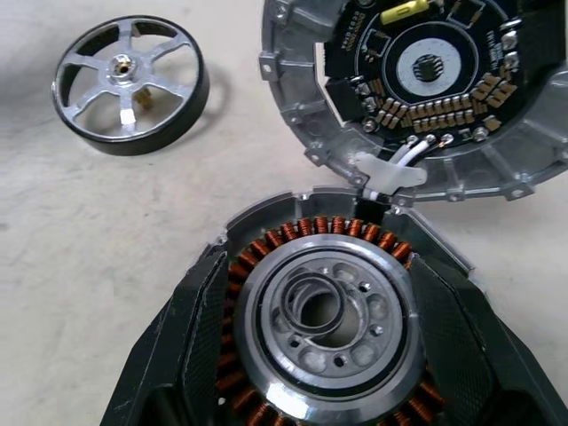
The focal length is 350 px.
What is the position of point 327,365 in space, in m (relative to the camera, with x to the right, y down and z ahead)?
(0.013, 0.043, 0.097)

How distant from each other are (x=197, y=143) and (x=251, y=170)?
3.9cm

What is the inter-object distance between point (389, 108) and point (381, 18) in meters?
0.026

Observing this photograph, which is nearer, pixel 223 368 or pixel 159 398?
pixel 159 398

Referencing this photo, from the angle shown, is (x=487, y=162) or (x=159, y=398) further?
(x=487, y=162)

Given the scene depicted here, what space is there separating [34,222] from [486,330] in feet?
0.623

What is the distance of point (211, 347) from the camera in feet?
0.277

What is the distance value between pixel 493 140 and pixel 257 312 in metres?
0.084

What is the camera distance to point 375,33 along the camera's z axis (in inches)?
3.58

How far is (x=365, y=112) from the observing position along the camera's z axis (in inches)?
4.25

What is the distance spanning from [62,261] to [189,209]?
59 millimetres

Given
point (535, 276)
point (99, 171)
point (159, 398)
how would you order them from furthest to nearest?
point (99, 171) → point (535, 276) → point (159, 398)

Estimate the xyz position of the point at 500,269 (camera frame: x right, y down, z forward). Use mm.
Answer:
(86, 23, 136)

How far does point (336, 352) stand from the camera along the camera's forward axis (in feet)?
0.322

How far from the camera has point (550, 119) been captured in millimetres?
86

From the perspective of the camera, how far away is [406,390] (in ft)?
0.301

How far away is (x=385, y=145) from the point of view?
0.112 metres

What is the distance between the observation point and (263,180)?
17.2cm

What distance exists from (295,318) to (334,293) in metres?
0.014

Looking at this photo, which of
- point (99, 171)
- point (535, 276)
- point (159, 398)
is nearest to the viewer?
point (159, 398)

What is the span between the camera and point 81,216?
16.6 centimetres

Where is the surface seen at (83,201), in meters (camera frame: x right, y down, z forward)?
(-0.099, -0.005, 0.172)
